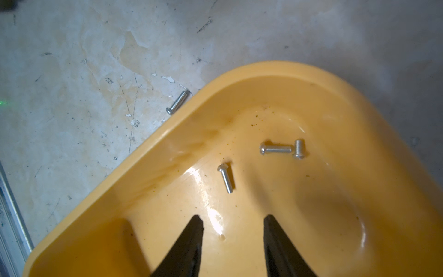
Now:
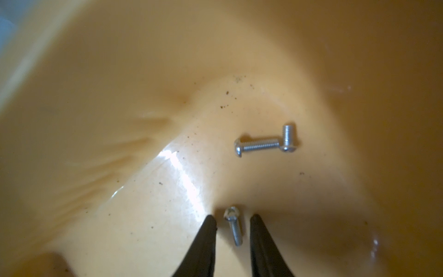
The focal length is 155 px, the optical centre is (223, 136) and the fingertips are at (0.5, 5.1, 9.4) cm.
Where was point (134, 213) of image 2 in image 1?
[185, 195]
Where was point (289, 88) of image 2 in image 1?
[299, 116]
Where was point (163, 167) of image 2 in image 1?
[208, 163]
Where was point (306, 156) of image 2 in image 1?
[312, 162]
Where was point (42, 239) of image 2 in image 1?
[120, 210]
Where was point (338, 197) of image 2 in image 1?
[335, 195]
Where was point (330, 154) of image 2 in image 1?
[330, 163]
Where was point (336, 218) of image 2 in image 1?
[334, 211]
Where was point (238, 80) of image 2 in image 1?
[264, 109]
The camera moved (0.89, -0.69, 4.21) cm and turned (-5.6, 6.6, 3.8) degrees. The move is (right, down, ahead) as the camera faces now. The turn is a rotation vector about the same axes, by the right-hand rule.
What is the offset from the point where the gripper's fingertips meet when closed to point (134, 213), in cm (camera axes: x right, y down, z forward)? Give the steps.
In image 1: (185, 195)
Lens distortion: small
With the camera's turn undone = (185, 195) rotated by (5.6, -6.6, -3.8) degrees = (171, 183)
Parallax in x = 171 - 134 = 37 px
Pixels from centre = 171 - 223 = -52 px
Depth = (focal length × move right - pixels from centre × move ahead) / parallax = (155 × 0.89 - (-52) × 4.21) / 37 = (137.95 - (-218.92)) / 37 = 356.87 / 37 = 9.6 cm
Right of the camera ≈ -5.5 cm
Down from the camera ≈ 4.4 cm
Offset = (right, down, depth) - fingertips = (-5.5, 4.4, 9.6) - (0.5, 5.1, 9.4) = (-6.0, -0.7, 0.2) cm
Between the fingers? no
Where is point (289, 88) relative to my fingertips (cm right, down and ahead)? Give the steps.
In image 1: (299, 116)
Lens distortion: small
With the camera's turn undone = (299, 116) rotated by (5.6, -6.6, -3.8) degrees = (277, 97)
Parallax in x = 277 - 289 = -12 px
Pixels from centre = 277 - 223 = 54 px
Depth = (focal length × move right - pixels from centre × move ahead) / parallax = (155 × 0.89 - 54 × 4.21) / (-12) = (137.95 - 227.34) / (-12) = -89.39 / (-12) = 7.4 cm
Right of the camera = (x - centre x) × depth / focal length = (289 - 223) × 7.4 / 155 = 3.2 cm
Down from the camera = (y - centre y) × depth / focal length = (88 - 136) × 7.4 / 155 = -2.3 cm
Offset = (right, down, depth) - fingertips = (3.2, -2.3, 7.4) - (0.5, 5.1, 9.4) = (2.7, -7.4, -2.0) cm
Between the fingers? no
